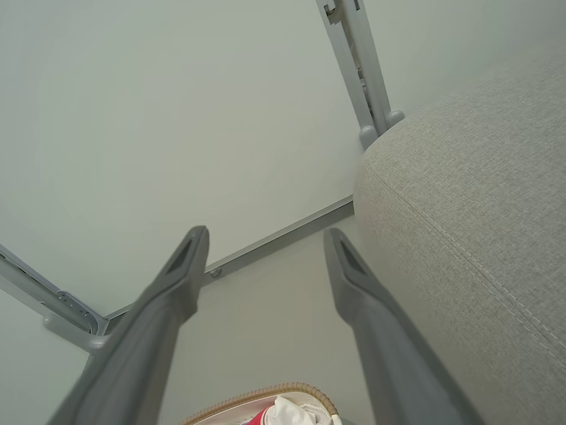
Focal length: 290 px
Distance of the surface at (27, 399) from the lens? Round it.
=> 54 centimetres
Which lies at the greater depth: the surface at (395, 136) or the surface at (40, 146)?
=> the surface at (40, 146)
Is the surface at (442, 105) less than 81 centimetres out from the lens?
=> yep
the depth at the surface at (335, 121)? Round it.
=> 65 centimetres
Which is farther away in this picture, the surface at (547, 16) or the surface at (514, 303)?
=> the surface at (547, 16)
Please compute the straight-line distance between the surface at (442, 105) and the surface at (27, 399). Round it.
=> 92 centimetres
